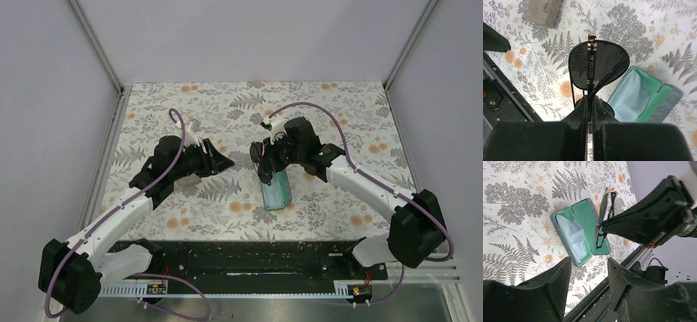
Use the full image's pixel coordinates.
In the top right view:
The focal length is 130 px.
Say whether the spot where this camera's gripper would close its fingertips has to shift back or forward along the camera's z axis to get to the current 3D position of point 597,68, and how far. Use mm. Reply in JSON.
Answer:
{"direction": "back", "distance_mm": 33}

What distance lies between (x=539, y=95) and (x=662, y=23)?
0.328 m

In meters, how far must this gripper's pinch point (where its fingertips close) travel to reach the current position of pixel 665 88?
0.117

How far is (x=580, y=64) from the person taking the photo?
0.117 m

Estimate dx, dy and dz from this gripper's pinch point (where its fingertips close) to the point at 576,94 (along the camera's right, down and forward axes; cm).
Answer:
(-3.3, 1.0, 16.3)

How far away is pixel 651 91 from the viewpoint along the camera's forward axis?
0.798 feet

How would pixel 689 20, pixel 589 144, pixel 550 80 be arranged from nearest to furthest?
1. pixel 589 144
2. pixel 689 20
3. pixel 550 80

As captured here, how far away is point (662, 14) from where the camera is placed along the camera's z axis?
0.804ft

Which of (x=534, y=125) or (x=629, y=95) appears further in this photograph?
(x=629, y=95)

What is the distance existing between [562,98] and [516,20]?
0.265 meters

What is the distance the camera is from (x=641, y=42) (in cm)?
25.9

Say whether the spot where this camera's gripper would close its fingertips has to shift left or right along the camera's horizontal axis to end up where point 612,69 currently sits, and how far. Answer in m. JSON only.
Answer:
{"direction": "right", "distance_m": 0.021}

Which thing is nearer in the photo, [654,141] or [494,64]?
[654,141]

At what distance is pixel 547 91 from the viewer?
341 millimetres

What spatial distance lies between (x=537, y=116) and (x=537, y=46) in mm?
190

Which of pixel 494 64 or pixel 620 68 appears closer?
pixel 620 68

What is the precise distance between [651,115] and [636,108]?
63mm

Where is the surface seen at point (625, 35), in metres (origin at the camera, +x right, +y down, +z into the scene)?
(0.070, -0.096, 0.270)

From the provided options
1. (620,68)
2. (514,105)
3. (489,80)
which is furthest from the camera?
(489,80)

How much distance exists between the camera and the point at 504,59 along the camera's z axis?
39.3 cm

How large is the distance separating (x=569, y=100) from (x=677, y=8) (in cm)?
29.0

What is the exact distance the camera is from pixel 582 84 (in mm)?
135

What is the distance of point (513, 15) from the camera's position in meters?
0.375

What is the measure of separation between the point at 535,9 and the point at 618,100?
283 mm

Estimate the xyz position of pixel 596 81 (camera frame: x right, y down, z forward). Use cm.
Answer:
(0.5, 0.0, 12.6)

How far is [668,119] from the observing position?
246mm

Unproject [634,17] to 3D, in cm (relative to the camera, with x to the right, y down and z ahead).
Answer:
(8.6, -12.9, 26.3)
